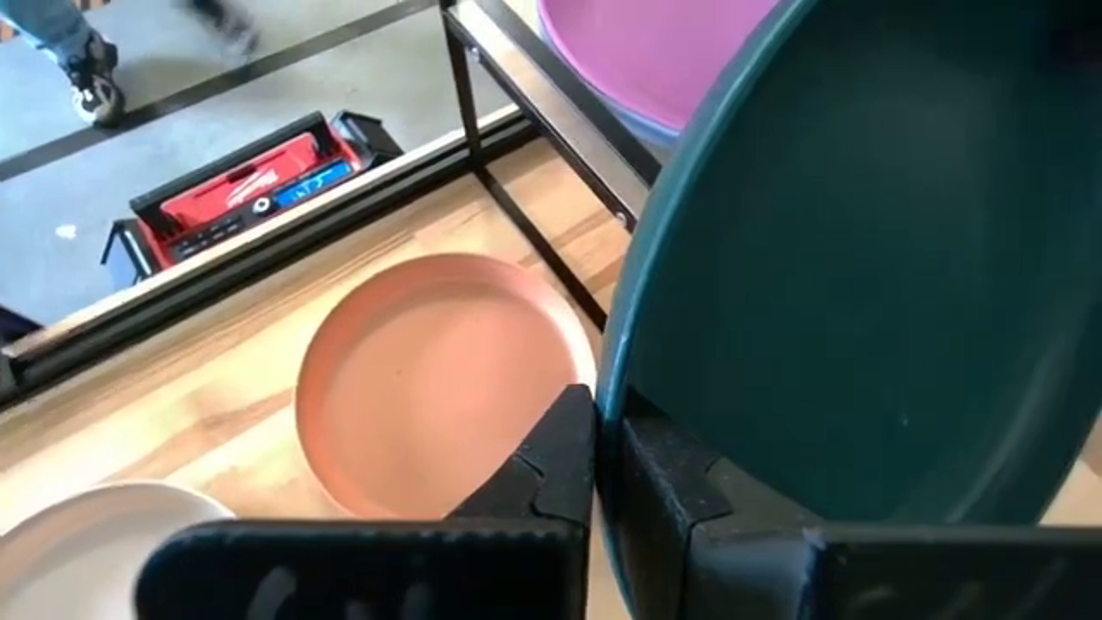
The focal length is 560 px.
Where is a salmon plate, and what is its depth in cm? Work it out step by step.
Position in the image: (439, 379)
Edges: (319, 478), (537, 274)
Size in the image = √((537 − 319)² + (478 − 274)²) = 299 px
True size ≈ 18.8 cm
Depth = focal length × true size / size in the image = 560 × 18.8 / 299 = 35.2 cm
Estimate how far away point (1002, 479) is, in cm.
16.8
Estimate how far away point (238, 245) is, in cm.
38.6
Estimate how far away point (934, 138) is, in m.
0.130
